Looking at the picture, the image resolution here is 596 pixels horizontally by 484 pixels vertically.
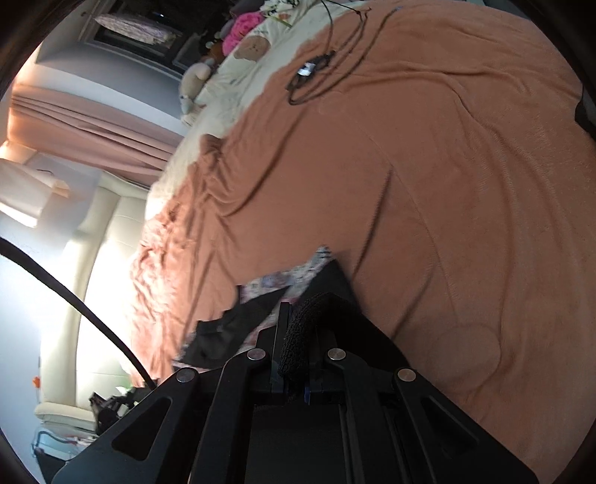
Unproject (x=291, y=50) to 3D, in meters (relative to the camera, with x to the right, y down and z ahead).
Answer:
(-0.025, -0.812, 0.702)

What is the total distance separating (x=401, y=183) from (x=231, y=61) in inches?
52.82

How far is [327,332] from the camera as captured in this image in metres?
0.098

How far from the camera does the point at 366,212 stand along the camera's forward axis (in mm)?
222

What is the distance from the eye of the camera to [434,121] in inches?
7.17

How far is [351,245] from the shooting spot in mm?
222

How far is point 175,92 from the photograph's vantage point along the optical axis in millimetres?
1407

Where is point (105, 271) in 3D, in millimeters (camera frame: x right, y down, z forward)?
(-1230, 159, 1105)

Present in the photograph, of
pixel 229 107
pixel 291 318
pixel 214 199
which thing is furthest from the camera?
pixel 229 107

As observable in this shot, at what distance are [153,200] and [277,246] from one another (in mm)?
1223

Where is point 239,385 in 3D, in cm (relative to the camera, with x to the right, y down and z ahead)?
(-1.8, 4.4, 6.2)

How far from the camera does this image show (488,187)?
13.2cm

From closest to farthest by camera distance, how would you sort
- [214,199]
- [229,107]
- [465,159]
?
1. [465,159]
2. [214,199]
3. [229,107]

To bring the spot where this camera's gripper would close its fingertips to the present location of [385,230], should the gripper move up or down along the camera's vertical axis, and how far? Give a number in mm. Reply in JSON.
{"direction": "up", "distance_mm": 52}

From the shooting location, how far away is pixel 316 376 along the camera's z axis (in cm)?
7.2

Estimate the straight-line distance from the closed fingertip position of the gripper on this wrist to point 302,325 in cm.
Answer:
4.0

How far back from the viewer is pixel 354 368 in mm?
71

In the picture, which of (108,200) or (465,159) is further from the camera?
(108,200)

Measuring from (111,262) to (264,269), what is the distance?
4.711ft

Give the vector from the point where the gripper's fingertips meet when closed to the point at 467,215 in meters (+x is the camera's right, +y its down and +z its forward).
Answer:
(0.130, -0.061, 0.013)

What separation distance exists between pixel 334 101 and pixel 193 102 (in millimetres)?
1255

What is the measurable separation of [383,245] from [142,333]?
3.202ft

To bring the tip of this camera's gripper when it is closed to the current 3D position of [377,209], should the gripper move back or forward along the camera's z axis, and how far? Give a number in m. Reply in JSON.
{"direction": "forward", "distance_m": 0.086}

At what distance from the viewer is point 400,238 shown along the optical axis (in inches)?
7.37

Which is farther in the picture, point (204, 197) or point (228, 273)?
point (204, 197)

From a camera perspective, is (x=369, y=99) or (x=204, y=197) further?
(x=204, y=197)

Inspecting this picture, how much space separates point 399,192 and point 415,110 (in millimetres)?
106
